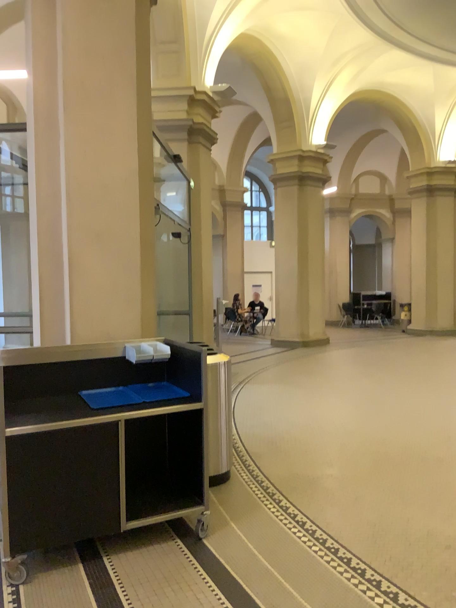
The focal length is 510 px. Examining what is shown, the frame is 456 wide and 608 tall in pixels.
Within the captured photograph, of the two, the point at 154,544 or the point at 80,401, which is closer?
the point at 154,544

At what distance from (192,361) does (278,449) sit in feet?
5.94

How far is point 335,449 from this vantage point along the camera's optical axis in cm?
469

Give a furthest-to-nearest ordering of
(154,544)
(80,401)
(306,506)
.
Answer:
(306,506) → (80,401) → (154,544)

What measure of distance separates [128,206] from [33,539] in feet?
7.51

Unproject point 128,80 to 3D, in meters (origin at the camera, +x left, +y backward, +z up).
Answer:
(0.75, -3.78, 1.65)

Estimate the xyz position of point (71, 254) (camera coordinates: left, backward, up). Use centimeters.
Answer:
(115, -370, 35)

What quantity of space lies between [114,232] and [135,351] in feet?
2.95

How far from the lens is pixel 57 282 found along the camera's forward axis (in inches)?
149

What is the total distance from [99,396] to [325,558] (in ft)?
5.55

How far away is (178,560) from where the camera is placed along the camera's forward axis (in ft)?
9.54

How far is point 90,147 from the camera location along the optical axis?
12.0 feet

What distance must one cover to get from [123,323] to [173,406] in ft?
3.21

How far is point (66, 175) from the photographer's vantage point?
12.1 ft

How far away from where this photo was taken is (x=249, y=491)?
3.84 m

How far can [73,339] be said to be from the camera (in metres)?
3.69

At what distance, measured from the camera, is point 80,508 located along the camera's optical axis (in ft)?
9.50

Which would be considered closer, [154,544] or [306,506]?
[154,544]

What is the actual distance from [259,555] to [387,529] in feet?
2.89

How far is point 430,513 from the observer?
346cm

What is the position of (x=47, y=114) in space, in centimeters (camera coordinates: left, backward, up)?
(133, -372, 138)

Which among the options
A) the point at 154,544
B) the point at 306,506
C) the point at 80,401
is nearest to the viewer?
the point at 154,544
